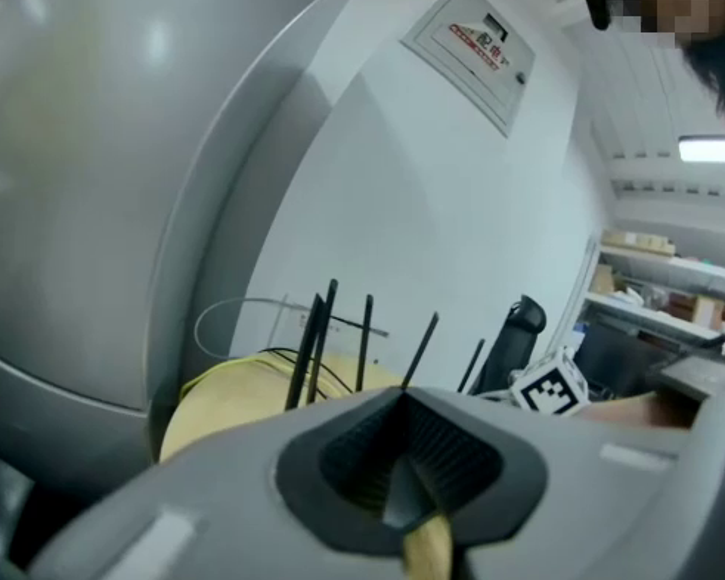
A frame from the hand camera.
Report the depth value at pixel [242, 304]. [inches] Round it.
Estimated at 20 in.
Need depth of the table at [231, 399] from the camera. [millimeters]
Close to 289 mm.
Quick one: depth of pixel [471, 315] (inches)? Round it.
Depth: 27 in.
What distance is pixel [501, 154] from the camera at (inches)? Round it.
Close to 22 in.
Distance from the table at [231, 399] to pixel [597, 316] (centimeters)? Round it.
I'd say 229 cm.
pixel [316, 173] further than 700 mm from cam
No.
